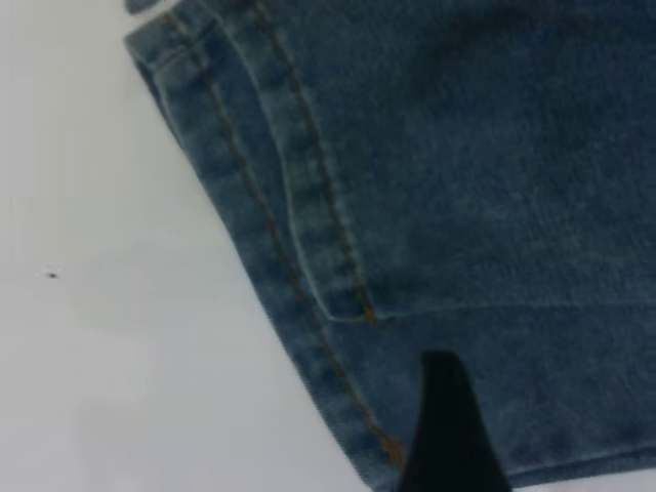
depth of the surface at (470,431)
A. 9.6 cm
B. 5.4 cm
A
